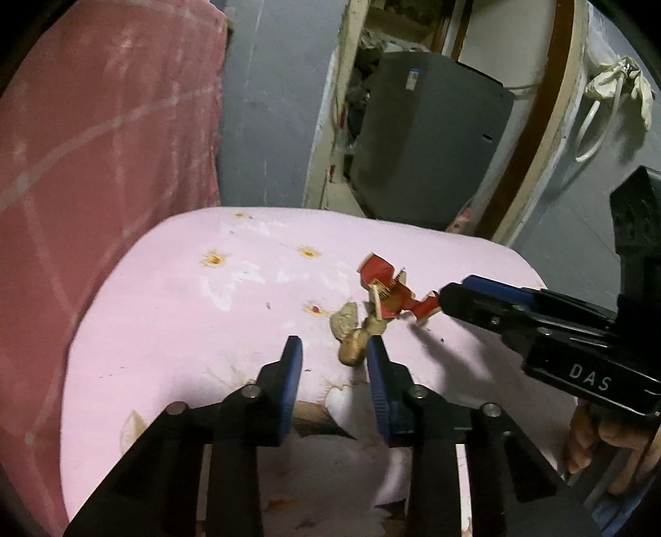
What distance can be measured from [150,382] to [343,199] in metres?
1.317

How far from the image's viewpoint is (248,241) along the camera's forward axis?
17.2 cm

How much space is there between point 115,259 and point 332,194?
1.276 meters

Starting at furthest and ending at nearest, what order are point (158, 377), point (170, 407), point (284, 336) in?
point (284, 336)
point (158, 377)
point (170, 407)

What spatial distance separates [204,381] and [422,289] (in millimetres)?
163

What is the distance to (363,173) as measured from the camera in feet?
3.980

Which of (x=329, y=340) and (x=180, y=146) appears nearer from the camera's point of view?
(x=329, y=340)

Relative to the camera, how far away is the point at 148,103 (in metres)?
0.139

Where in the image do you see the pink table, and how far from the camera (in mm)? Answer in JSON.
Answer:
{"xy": [186, 314], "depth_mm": 123}

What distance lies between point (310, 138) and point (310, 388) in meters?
0.509

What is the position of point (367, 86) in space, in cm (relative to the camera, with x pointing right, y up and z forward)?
(19.1, 103.7, 107.6)

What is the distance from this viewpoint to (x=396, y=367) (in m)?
0.093

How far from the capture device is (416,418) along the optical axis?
6.7 cm

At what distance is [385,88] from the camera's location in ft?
2.975

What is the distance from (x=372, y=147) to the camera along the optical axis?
3.617 feet

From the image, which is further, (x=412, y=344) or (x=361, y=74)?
(x=361, y=74)

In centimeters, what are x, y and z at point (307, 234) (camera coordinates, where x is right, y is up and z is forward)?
(-1.9, 3.4, 19.7)

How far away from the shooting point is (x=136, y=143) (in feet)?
0.478
